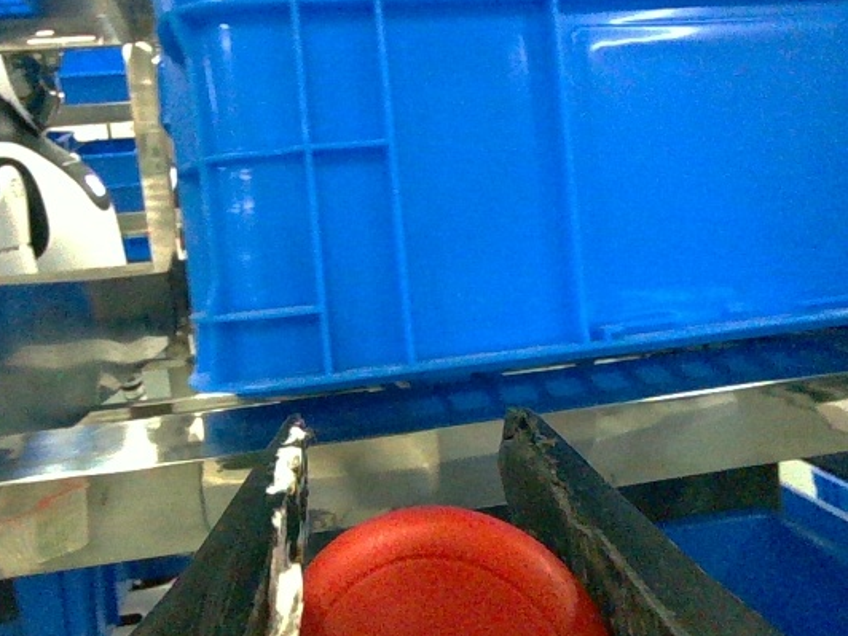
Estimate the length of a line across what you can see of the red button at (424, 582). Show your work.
Real span ≈ 3.0 cm
Opposite edges: (305, 582), (577, 582)
Span in pixels = 577 − 305 = 272 px
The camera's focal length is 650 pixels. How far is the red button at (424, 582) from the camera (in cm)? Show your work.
Depth = focal length × real span / span in pixels = 650 × 3.0 / 272 = 7.2 cm
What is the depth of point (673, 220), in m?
0.238
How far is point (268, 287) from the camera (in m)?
0.215
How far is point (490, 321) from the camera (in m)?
0.227
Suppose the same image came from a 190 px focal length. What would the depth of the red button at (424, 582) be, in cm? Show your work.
Depth = focal length × real span / span in pixels = 190 × 3.0 / 272 = 2.1 cm
